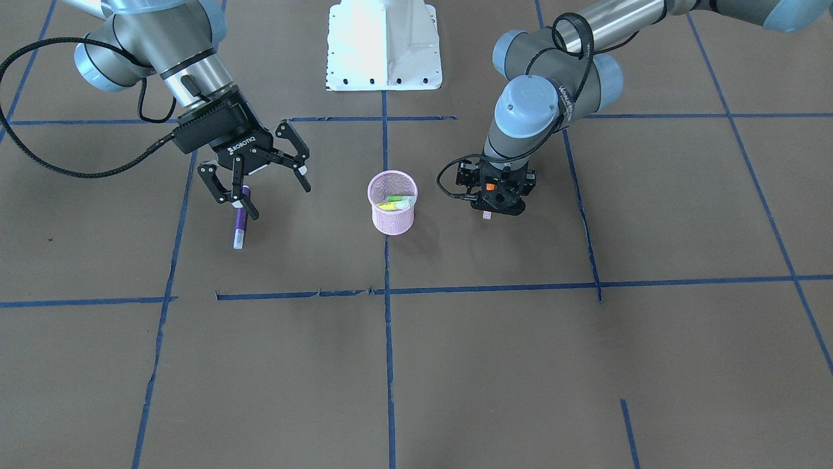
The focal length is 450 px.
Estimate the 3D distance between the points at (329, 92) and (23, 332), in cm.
73.0
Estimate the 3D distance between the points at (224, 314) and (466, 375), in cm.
44.4
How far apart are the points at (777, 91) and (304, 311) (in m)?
1.21
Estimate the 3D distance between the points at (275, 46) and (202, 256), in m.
0.54
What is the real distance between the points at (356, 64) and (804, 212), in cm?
101.9
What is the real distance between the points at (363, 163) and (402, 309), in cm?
32.4
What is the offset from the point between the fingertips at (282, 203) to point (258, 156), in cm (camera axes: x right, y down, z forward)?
-1.8, -6.1, -5.4
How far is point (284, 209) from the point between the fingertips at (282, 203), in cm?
23.0
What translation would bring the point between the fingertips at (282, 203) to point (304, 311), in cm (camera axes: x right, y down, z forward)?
-0.4, 18.5, 14.2
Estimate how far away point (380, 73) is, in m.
1.01
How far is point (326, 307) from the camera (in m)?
0.82
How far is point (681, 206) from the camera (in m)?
0.94
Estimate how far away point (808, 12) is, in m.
0.67
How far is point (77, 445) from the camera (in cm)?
71.4
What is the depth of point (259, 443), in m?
0.72
